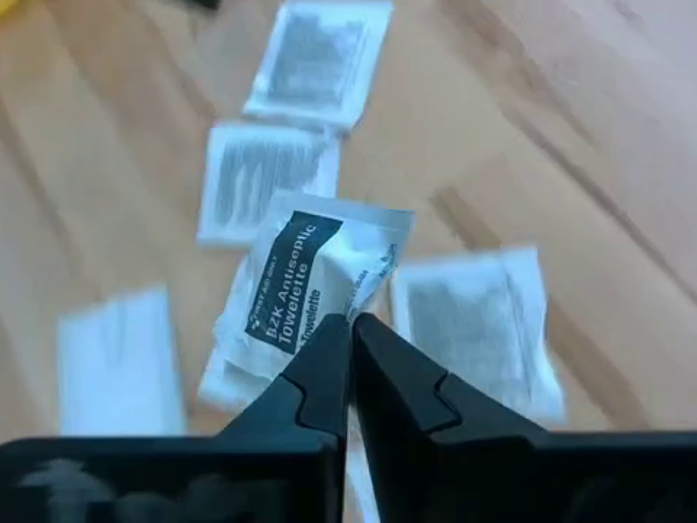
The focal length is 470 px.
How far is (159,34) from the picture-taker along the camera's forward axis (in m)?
0.217

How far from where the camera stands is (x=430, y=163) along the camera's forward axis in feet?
0.587

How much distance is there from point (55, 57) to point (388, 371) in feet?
0.805

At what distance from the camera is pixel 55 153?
214mm

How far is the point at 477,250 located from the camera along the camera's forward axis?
169mm

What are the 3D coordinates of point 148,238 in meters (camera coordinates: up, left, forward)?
(0.009, 0.084, 0.194)

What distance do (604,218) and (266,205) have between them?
0.119 m

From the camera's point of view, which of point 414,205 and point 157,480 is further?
point 414,205

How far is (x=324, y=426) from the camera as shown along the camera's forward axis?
2.38 inches

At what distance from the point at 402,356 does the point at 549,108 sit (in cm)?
13.2

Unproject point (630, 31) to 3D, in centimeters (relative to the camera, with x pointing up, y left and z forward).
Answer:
(8.2, -10.1, 17.6)

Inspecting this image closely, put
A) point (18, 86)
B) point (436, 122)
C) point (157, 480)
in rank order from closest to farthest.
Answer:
point (157, 480)
point (436, 122)
point (18, 86)

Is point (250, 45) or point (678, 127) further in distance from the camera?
point (250, 45)

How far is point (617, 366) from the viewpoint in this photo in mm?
153

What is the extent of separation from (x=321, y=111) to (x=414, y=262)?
0.072m

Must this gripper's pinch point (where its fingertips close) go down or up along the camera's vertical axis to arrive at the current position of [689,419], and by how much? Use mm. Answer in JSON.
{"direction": "down", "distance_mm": 28}

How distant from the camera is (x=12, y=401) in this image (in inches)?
7.44

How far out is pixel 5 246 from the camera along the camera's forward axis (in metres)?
0.208

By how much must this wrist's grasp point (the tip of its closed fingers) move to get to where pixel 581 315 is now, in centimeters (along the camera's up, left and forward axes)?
(0.1, -7.2, 4.9)

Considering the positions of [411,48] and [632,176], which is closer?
[632,176]

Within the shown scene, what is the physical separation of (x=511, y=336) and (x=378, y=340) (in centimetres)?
8.3

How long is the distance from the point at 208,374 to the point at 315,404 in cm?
12.1

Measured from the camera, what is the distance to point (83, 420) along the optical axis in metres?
0.181

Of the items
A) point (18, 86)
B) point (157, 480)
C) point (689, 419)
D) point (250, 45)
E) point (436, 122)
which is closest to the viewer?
point (157, 480)

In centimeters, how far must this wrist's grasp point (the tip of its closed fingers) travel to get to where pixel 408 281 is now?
6.4

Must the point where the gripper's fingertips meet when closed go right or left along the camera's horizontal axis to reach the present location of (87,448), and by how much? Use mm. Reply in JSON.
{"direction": "left", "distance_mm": 21}

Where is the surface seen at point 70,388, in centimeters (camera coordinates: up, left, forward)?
(-5.2, 11.3, 18.5)
